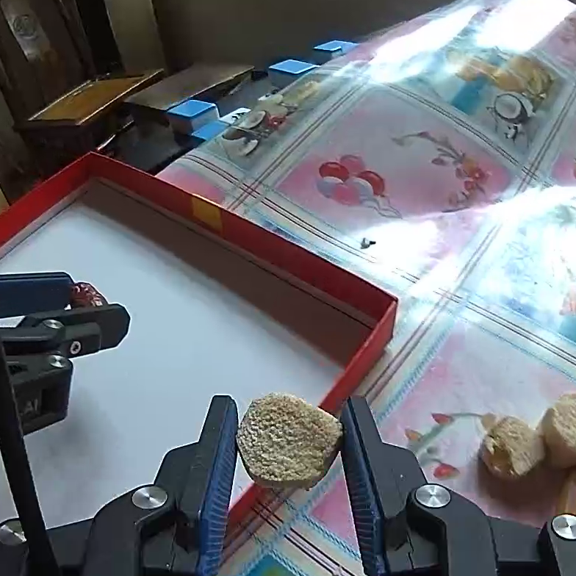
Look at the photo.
will need to grip the beige round chunk, how wide is it 2.6 centimetres.
Which has the lower depth value, the beige round chunk or the patterned fruit tablecloth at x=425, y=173? The beige round chunk.
